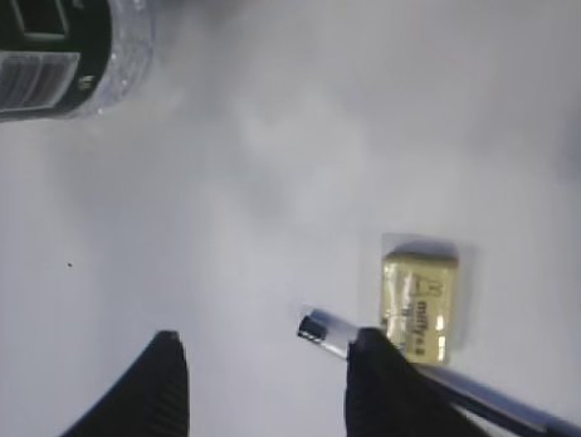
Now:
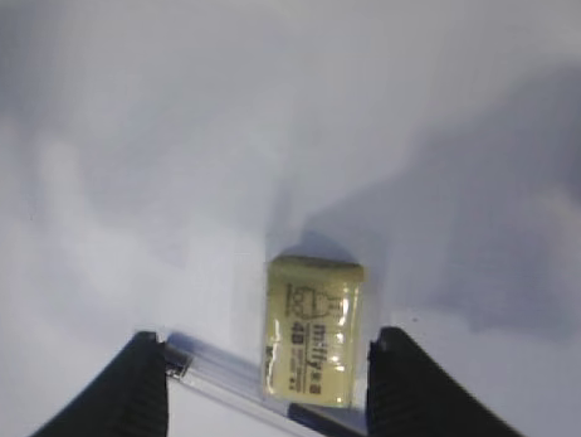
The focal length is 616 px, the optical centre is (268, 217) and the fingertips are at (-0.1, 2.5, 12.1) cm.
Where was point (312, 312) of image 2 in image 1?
[416, 292]
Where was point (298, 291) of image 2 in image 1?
[406, 276]
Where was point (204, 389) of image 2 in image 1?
[339, 353]
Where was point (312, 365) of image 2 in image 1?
[417, 333]
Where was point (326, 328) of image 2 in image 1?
[427, 304]
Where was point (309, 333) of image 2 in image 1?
[414, 307]
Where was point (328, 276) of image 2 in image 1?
[429, 266]
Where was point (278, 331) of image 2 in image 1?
[393, 307]
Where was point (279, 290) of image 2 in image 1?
[392, 276]
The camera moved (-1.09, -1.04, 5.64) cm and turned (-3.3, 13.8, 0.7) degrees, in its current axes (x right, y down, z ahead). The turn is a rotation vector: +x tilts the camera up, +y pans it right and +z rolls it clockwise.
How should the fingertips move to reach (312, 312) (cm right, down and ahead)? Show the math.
Match in image 1: (416, 292)
Lens distortion: small
With the camera's turn undone = (416, 292) rotated by (3.3, -13.8, -0.7) degrees = (265, 254)
Disparity in y = 254 - 312 = -58 px
Pixels from centre = 254 - 217 = 37 px
Depth = (focal length × move down - pixels from centre × move ahead) / disparity = (616 × (-1.04) - 37 × 5.64) / (-58) = (-640.64 - 208.68) / (-58) = -849.32 / (-58) = 14.6 cm
Right of the camera = (x - centre x) × depth / focal length = (312 - 268) × 14.6 / 616 = 1.0 cm
Down from the camera = (y - centre y) × depth / focal length = (312 - 217) × 14.6 / 616 = 2.3 cm
Offset = (right, down, depth) - fingertips = (1.0, 2.3, 14.6) - (-0.1, 2.5, 12.1) = (1.1, -0.2, 2.5) cm
Between the fingers? no
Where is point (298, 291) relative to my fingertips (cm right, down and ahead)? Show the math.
Match in image 1: (406, 276)
Lens distortion: small
With the camera's turn undone = (406, 276) rotated by (3.3, -13.8, -0.7) degrees = (256, 238)
Disparity in y = 238 - 291 = -53 px
Pixels from centre = 238 - 217 = 21 px
Depth = (focal length × move down - pixels from centre × move ahead) / disparity = (616 × (-1.04) - 21 × 5.64) / (-53) = (-640.64 - 118.44) / (-53) = -759.08 / (-53) = 14.3 cm
Right of the camera = (x - centre x) × depth / focal length = (298 - 268) × 14.3 / 616 = 0.7 cm
Down from the camera = (y - centre y) × depth / focal length = (291 - 217) × 14.3 / 616 = 1.7 cm
Offset = (right, down, depth) - fingertips = (0.7, 1.7, 14.3) - (-0.1, 2.5, 12.1) = (0.8, -0.8, 2.2) cm
Between the fingers? no
